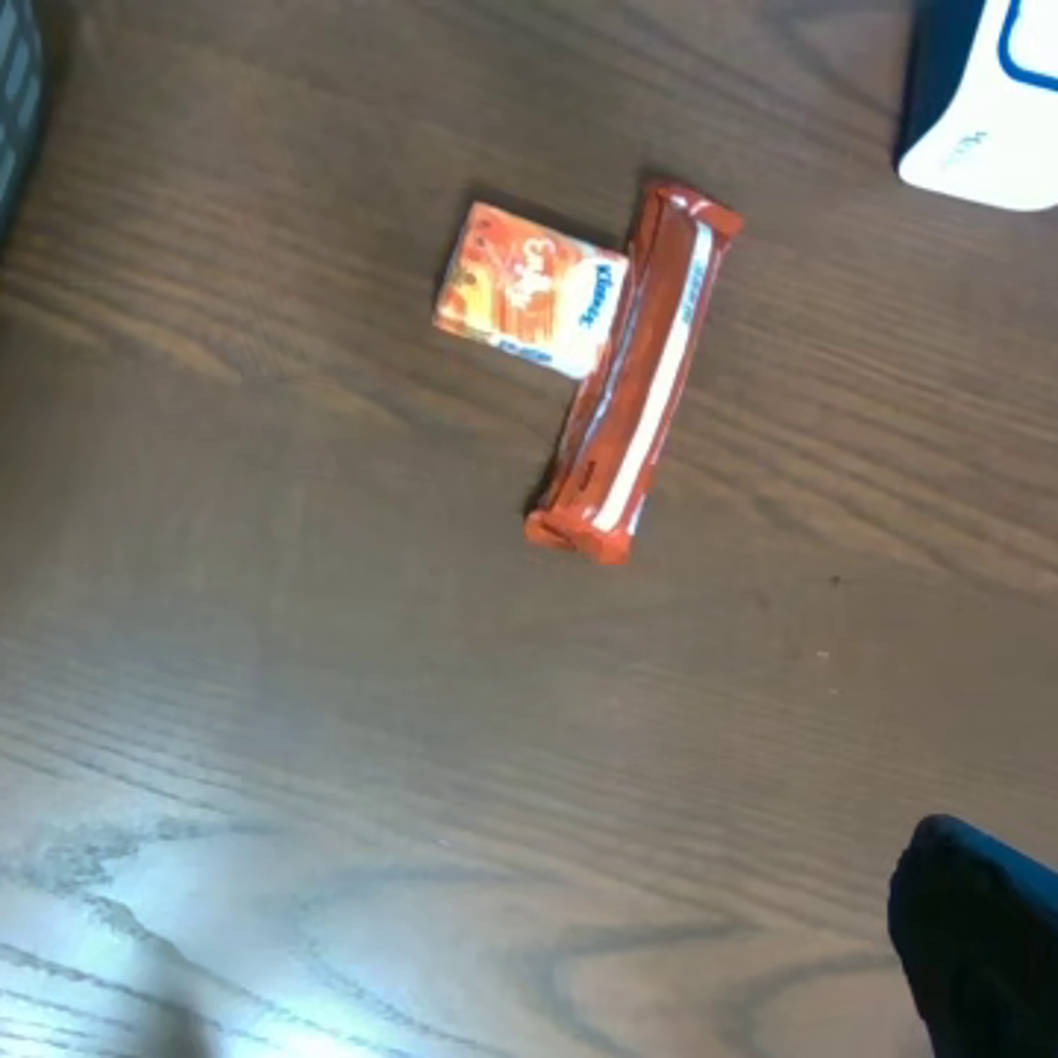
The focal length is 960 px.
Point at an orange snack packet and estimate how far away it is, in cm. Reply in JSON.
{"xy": [530, 283], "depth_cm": 41.6}
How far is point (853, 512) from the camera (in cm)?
45.8
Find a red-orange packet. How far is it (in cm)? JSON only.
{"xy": [583, 518], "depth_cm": 41.9}
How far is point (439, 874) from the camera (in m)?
0.422
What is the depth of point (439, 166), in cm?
44.6
